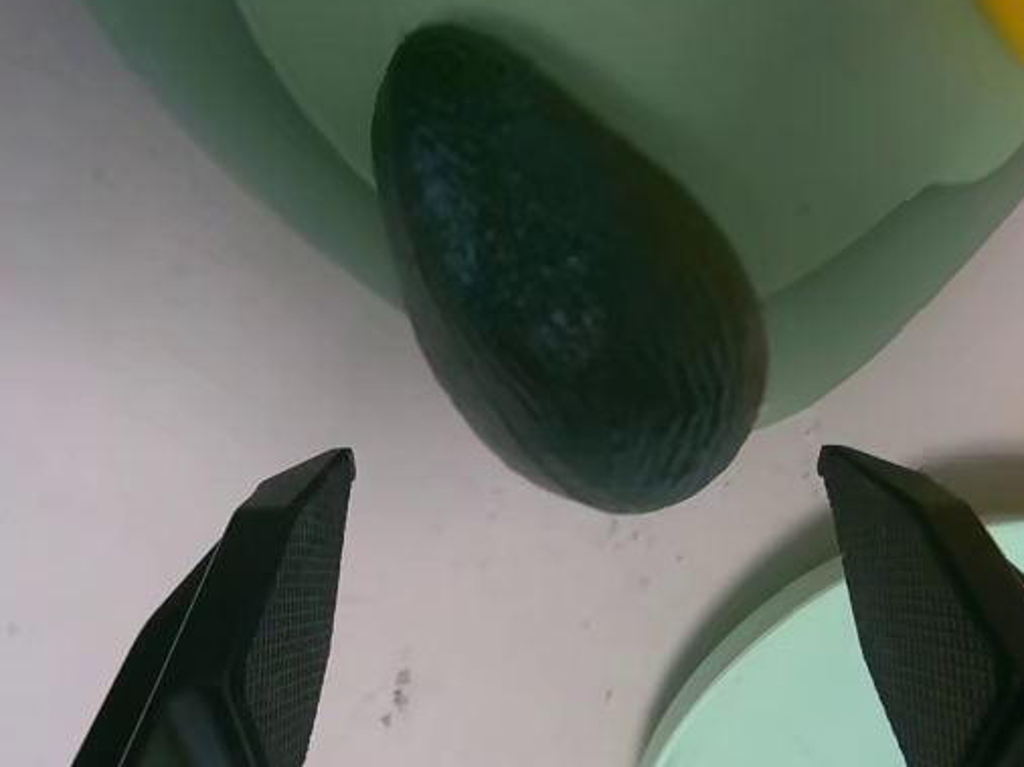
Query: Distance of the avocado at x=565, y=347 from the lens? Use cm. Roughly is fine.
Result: Approx. 14 centimetres
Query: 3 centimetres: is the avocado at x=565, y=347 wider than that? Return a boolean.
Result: True
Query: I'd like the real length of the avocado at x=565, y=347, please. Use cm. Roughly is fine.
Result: Approx. 10 centimetres
